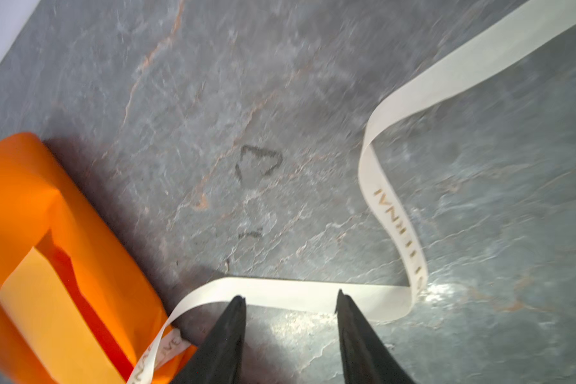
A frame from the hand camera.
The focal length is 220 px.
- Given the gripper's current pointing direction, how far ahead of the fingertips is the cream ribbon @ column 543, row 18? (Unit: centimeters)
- 8.8 cm along the approach axis.
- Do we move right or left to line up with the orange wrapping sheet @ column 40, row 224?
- I'd say left.
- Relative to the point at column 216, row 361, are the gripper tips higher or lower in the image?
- In the image, the gripper tips appear higher than the point at column 216, row 361.
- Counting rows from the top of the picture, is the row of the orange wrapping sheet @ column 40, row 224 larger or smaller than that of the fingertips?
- The row number is smaller for the orange wrapping sheet @ column 40, row 224.
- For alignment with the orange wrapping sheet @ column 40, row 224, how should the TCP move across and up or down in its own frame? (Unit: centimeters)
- Shift 26.8 cm left and 5.4 cm down.
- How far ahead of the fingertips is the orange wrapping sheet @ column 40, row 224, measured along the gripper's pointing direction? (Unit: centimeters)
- The orange wrapping sheet @ column 40, row 224 is 13.1 cm ahead.
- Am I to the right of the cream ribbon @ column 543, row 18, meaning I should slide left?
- No.
